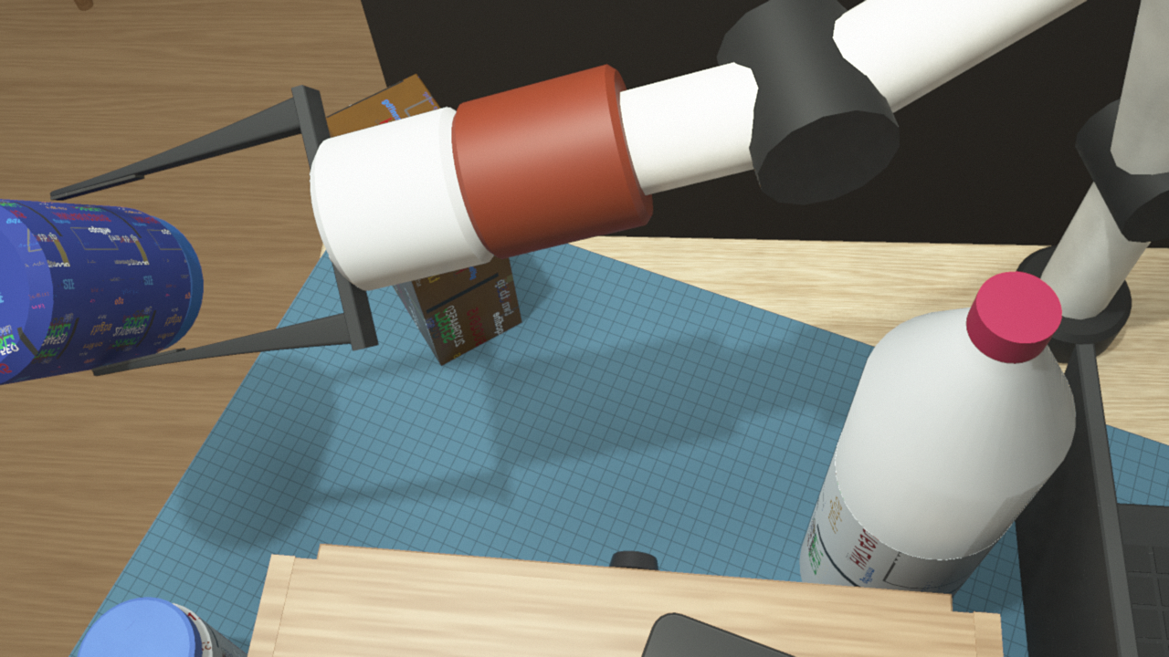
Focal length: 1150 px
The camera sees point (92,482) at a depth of 1612 mm.
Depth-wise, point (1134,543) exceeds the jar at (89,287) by 197 mm.
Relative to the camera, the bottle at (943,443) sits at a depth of 453 mm.
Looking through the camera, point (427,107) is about 672 mm away.
